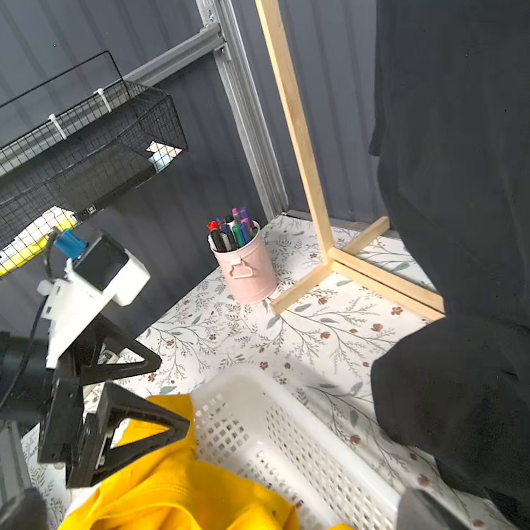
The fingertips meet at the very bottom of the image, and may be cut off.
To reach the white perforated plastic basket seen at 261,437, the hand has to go right.
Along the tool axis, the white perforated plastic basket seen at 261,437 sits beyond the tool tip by 0.281 m.
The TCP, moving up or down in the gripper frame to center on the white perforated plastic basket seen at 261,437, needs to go 0.259 m down.
